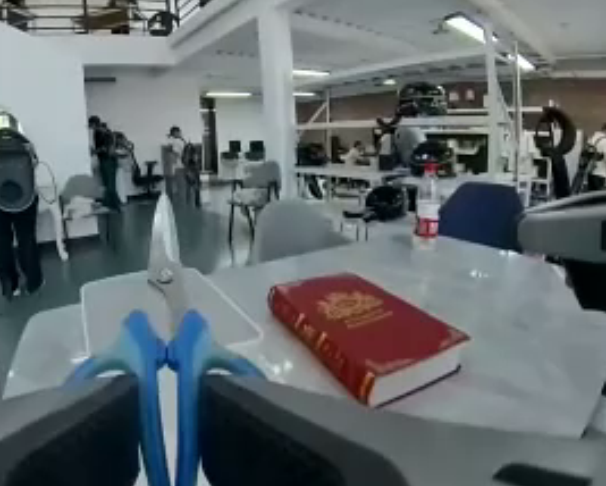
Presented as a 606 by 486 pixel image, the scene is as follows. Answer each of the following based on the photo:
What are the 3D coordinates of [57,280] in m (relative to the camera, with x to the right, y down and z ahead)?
(-1.870, 0.341, 2.213)

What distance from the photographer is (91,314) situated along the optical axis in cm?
39.4

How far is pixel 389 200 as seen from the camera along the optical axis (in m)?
3.01

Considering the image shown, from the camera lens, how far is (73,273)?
2.37 meters

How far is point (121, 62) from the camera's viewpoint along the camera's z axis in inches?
156.99

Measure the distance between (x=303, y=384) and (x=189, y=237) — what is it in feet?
11.30

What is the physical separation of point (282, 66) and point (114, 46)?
105.40 inches

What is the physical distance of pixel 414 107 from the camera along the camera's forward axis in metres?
2.47

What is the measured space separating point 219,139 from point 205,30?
228.3 centimetres

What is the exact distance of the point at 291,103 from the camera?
3345mm

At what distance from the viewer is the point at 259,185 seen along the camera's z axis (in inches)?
130.33

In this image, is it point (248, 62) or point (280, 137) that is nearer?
point (280, 137)

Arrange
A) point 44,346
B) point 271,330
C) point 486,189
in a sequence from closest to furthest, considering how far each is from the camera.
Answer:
point 44,346, point 271,330, point 486,189

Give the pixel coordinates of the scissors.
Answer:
(173,409)

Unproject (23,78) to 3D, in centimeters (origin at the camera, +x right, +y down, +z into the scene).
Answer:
(-247.7, -156.9, 223.3)

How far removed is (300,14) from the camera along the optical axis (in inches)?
151.29

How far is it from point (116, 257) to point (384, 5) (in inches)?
164.96

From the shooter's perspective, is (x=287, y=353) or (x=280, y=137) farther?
(x=280, y=137)
